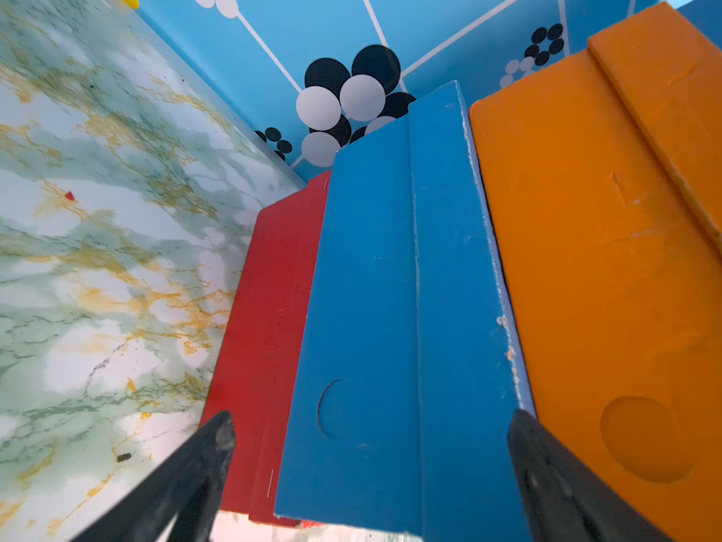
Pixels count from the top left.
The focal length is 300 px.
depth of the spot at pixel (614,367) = 12.1 centimetres
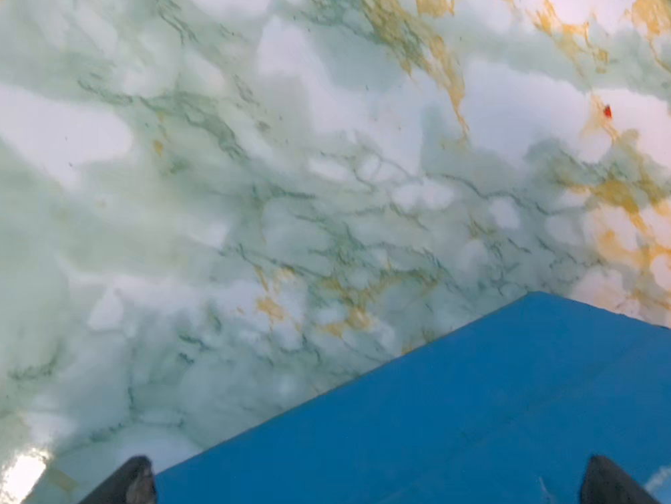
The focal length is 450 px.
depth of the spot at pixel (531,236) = 22.4 centimetres
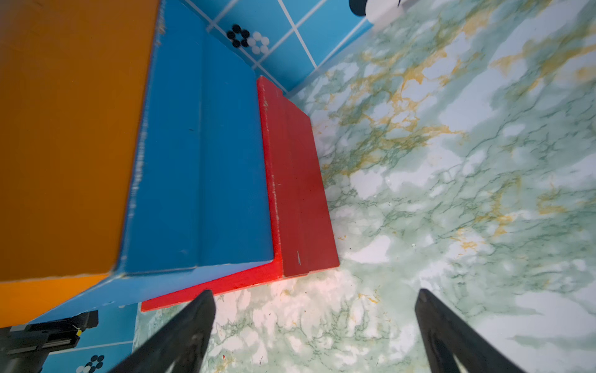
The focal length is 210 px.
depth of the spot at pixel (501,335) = 18.8 centimetres
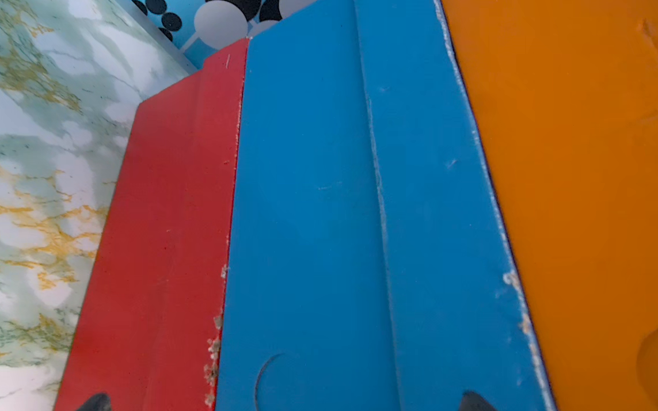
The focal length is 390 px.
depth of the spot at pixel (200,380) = 16.2 centimetres
